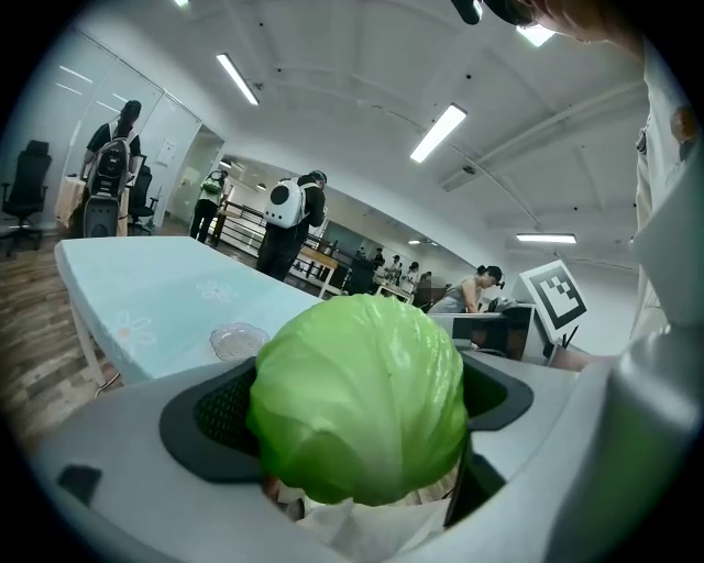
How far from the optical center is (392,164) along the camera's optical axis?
3.022 metres

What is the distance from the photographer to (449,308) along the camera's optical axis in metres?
1.655

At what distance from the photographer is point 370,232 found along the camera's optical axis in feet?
14.810

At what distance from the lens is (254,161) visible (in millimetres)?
2836

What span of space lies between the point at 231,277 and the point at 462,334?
2.793ft

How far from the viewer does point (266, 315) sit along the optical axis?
0.557 metres

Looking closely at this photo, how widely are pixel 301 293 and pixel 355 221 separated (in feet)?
12.720

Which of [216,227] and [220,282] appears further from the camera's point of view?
[216,227]

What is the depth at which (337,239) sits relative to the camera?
14.948 feet

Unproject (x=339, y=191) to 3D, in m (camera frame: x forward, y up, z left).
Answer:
(3.159, 1.776, 0.269)

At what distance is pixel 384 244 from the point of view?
15.207 ft

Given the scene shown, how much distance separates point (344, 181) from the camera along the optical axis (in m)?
3.102

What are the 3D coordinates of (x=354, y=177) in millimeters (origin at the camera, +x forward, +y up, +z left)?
(3087, 2070, -46)

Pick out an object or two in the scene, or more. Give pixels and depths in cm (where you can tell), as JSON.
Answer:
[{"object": "dish", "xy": [239, 340], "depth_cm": 37.8}, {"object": "cabbage", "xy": [359, 409]}]

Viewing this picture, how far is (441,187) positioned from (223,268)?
13.668 ft

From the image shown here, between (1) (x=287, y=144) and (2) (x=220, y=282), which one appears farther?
(1) (x=287, y=144)

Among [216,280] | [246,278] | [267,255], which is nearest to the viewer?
[216,280]

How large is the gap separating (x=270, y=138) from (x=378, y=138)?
2.292m
